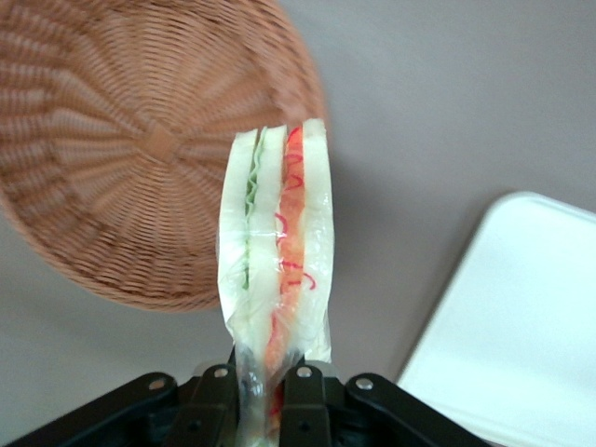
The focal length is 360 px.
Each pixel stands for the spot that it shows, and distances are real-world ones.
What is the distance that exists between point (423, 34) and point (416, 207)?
0.145m

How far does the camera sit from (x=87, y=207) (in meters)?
0.346

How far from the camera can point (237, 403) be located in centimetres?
11.1

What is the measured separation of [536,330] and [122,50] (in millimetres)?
470

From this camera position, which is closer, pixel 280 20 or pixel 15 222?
pixel 280 20

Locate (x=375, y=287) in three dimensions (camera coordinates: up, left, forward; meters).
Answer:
(-0.060, -0.076, 0.366)

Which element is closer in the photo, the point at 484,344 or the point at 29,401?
the point at 484,344

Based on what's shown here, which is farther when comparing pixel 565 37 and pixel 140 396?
pixel 565 37

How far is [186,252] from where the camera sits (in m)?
0.355

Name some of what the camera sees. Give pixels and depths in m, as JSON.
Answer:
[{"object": "sandwich", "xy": [275, 250], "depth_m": 0.144}]

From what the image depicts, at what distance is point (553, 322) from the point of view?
36.2 centimetres

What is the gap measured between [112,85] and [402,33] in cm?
25.0

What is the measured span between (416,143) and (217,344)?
29.4cm

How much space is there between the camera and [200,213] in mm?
341

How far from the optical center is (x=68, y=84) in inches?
12.34

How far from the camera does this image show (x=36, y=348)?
423 mm

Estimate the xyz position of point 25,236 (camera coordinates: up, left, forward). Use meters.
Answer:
(-0.007, 0.242, 0.315)

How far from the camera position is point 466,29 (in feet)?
0.946
